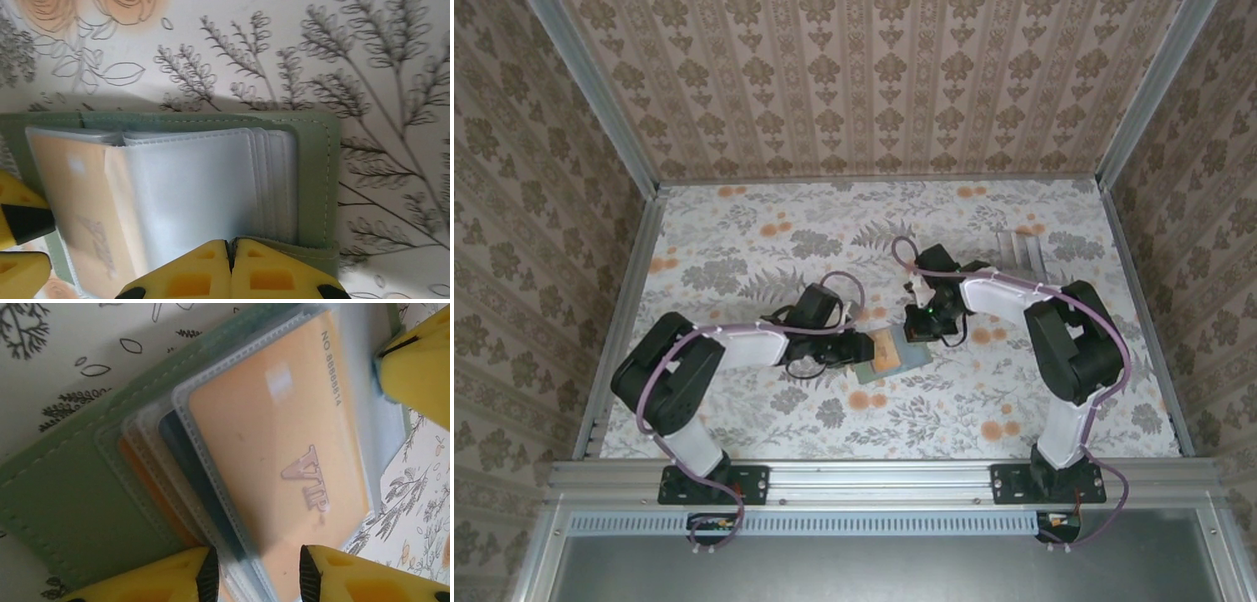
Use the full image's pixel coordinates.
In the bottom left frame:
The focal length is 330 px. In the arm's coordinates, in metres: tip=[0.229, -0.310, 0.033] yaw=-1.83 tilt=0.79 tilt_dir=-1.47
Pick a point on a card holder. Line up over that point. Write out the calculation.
Card holder: pixel (74, 516)
Going straight down, the gripper lands at: (249, 554)
Error right in the image ≈ -0.041 m
Error up in the image ≈ 0.021 m
Image right, in the arm's axes = (cos(yaw), sin(yaw)) = (cos(-1.83), sin(-1.83)) = (-0.256, -0.967)
Image up, in the arm's axes = (-sin(yaw), cos(yaw)) = (0.967, -0.256)
Move = error right × image right + error up × image up = -0.041 × (-0.256, -0.967) + 0.021 × (0.967, -0.256) = (0.031, 0.034) m
Goal = tip + move = (0.229, -0.310) + (0.031, 0.034) = (0.260, -0.276) m
Distance to move = √(0.031² + 0.034²) = 0.046 m
Already lined up (within 0.02 m)? 0.046 ≥ 0.02, so no
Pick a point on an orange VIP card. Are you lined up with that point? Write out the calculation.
Orange VIP card: pixel (276, 456)
Going straight down, the gripper lands at: (249, 554)
Error right in the image ≈ 0.009 m
Error up in the image ≈ 0.028 m
Image right, in the arm's axes = (cos(yaw), sin(yaw)) = (cos(-1.83), sin(-1.83)) = (-0.256, -0.967)
Image up, in the arm's axes = (-sin(yaw), cos(yaw)) = (0.967, -0.256)
Move = error right × image right + error up × image up = 0.009 × (-0.256, -0.967) + 0.028 × (0.967, -0.256) = (0.025, -0.016) m
Goal = tip + move = (0.229, -0.310) + (0.025, -0.016) = (0.254, -0.326) m
Distance to move = √(0.025² + (-0.016)²) = 0.030 m
Lined up (within 0.02 m)? 0.030 ≥ 0.02, so no
